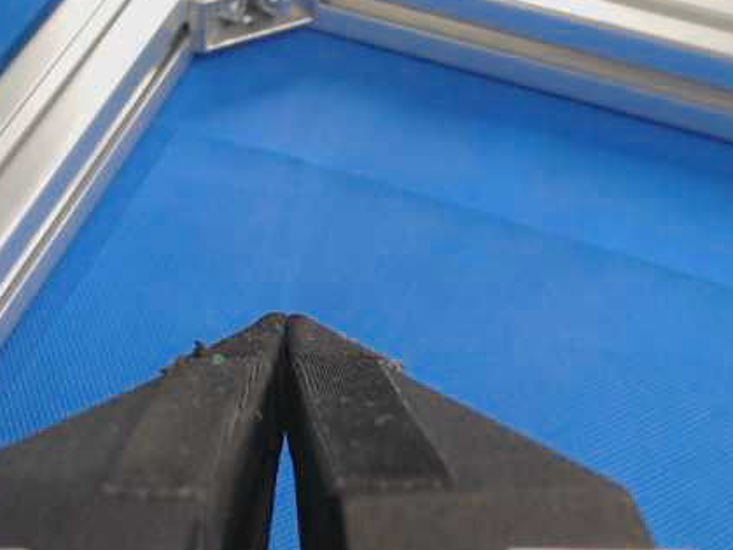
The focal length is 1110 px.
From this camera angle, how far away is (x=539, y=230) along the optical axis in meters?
0.30

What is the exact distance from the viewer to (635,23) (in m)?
0.31

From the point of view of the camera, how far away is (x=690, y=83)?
1.064 ft

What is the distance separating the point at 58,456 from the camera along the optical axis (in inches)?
3.36

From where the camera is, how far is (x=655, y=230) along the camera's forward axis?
0.30 metres

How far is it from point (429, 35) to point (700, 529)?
15.9 cm

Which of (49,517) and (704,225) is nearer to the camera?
(49,517)

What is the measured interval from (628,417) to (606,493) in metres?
0.19

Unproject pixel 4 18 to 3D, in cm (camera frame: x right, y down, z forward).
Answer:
(-11.0, -7.8, 33.3)

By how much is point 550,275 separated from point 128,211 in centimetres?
11.0

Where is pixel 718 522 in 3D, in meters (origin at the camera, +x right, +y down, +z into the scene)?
(0.077, 0.054, 0.249)

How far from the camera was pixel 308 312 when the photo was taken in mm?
273

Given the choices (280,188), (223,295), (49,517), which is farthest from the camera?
(280,188)

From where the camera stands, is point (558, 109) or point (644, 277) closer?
point (644, 277)

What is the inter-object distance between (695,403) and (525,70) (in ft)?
0.37

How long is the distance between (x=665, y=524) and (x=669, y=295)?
67 mm

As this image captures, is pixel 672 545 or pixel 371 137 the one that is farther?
pixel 371 137

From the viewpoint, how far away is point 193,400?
10.6cm

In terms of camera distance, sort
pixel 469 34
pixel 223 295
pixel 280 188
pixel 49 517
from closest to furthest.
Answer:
pixel 49 517
pixel 223 295
pixel 280 188
pixel 469 34

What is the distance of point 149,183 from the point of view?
0.30m

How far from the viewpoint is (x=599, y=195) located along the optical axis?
311 mm

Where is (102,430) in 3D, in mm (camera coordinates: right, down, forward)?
(-22, 13, 93)

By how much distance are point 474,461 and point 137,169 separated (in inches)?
9.05
